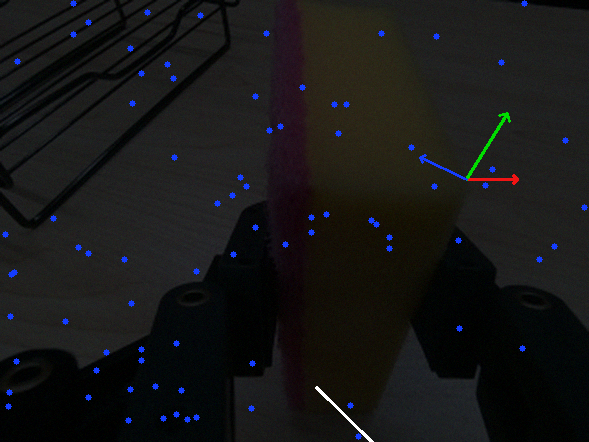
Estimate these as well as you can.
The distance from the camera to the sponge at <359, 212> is 2.5 in.
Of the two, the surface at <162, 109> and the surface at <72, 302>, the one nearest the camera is the surface at <72, 302>.
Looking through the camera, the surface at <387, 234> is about 2.7 in away.
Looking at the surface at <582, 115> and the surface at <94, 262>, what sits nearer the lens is the surface at <94, 262>.
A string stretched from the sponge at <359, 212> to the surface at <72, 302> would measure 6.4 in.
